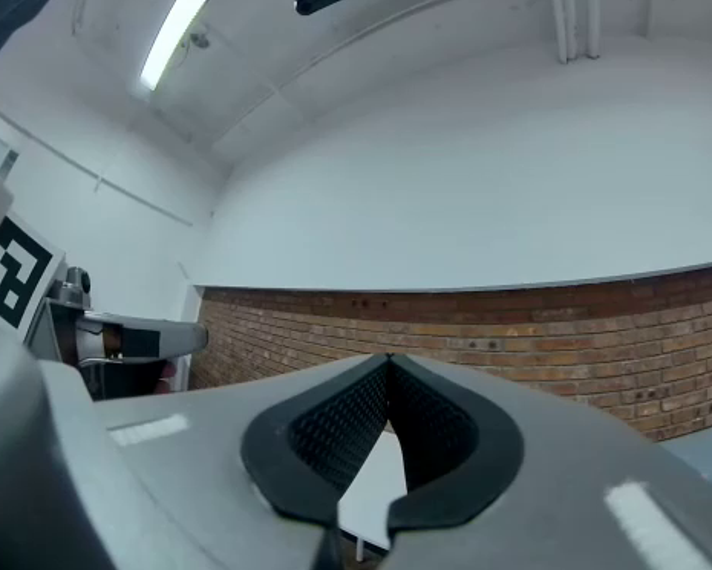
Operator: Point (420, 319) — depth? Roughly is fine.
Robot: 101 cm
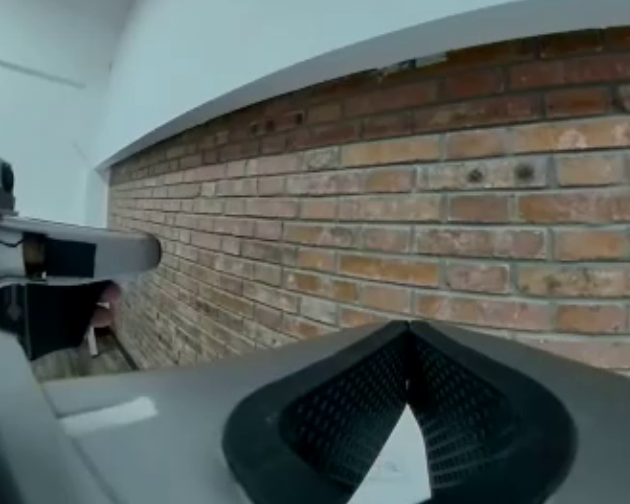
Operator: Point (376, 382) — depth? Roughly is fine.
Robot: 10 cm
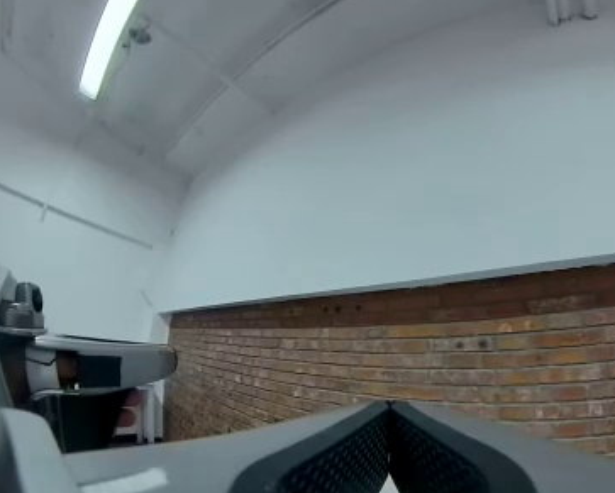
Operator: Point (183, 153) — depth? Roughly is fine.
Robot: 296 cm
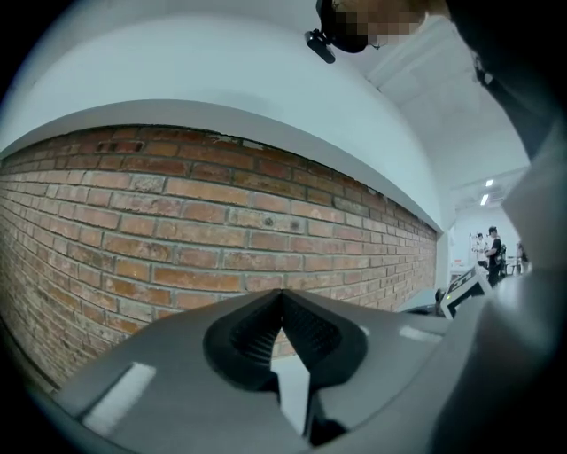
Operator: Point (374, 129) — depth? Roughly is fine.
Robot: 48 cm
